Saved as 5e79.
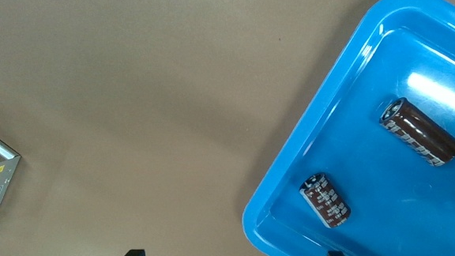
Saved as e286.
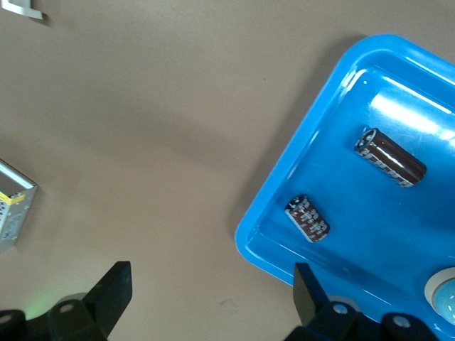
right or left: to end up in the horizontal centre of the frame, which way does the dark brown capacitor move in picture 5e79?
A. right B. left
B.
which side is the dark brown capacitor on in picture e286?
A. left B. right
B.
